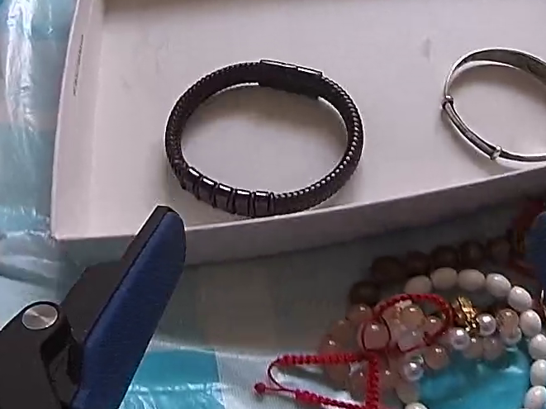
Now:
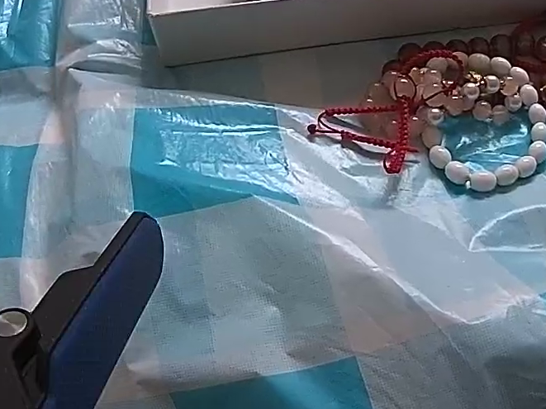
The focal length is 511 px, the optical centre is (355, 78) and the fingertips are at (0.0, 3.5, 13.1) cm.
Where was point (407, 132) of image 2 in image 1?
[378, 391]
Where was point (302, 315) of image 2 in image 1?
out of view
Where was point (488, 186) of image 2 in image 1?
out of view
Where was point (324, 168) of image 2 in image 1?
out of view
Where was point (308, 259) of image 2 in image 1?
out of view
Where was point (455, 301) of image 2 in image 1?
out of view
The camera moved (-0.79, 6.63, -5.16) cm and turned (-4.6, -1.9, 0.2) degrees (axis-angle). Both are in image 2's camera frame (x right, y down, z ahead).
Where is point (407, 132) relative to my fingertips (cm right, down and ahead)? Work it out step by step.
Same point in image 1: (378, 391)
Lens distortion: too large to triangulate
Depth by eye ≈ 19.4 cm
Right of the camera = (x − centre x) × depth / focal length = (407 − 355) × 19.4 / 511 = 2.0 cm
Down from the camera = (y − centre y) × depth / focal length = (132 − 78) × 19.4 / 511 = 2.1 cm
From the fingertips = (right, down, depth) − fingertips = (2.0, 2.1, 19.4) − (0.0, 3.5, 13.1) = (2.0, -1.4, 6.3) cm
Between the fingers? no
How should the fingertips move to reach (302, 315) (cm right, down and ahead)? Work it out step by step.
Same point in image 1: out of view, so can't triangulate
Depth by eye ≈ 13.1 cm
Right of the camera ≈ -1.5 cm
Down from the camera ≈ 6.6 cm
From the fingertips = (right, down, depth) − fingertips = (-1.5, 6.6, 13.1) − (0.0, 3.5, 13.1) = (-1.5, 3.1, 0.0) cm
Between the fingers? no
